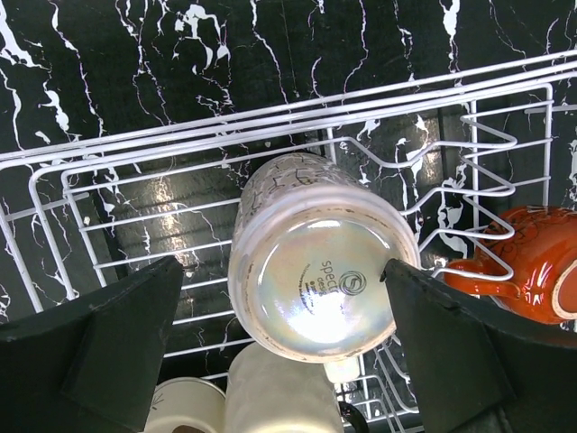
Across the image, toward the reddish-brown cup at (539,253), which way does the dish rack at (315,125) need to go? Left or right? right
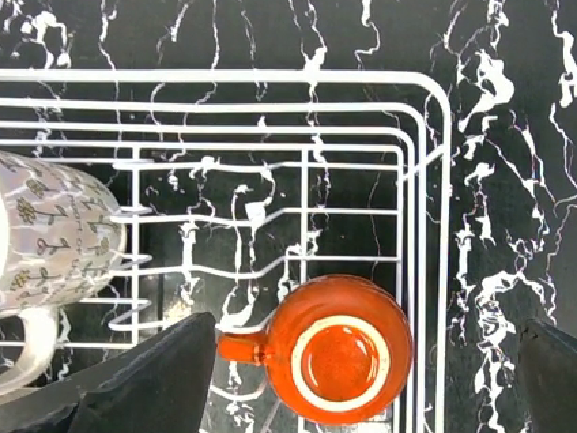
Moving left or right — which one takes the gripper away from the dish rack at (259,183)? right
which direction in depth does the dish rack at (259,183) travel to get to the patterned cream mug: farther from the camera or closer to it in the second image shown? closer
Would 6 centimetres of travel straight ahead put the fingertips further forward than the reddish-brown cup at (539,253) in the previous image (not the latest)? yes
